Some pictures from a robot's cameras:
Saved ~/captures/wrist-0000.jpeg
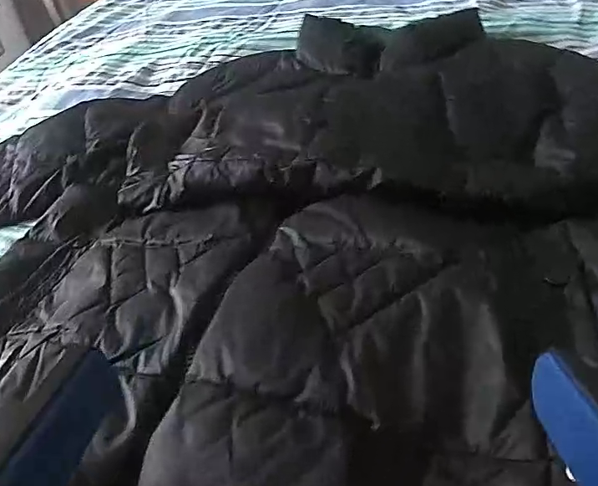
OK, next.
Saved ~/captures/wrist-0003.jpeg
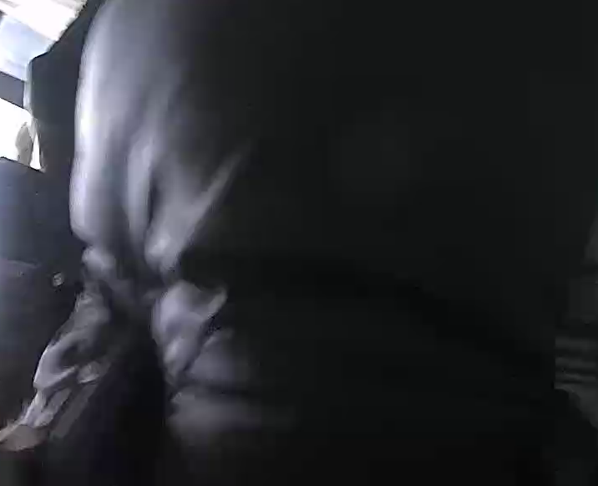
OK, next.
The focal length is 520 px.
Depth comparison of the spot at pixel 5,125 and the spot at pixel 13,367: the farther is the spot at pixel 5,125.
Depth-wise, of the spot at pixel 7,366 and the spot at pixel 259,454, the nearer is the spot at pixel 259,454.
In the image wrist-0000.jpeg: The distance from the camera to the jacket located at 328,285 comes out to 0.282 m.
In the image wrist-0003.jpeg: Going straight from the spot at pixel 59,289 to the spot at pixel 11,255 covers 0.046 m.
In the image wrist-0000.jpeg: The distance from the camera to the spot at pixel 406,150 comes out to 0.350 m.
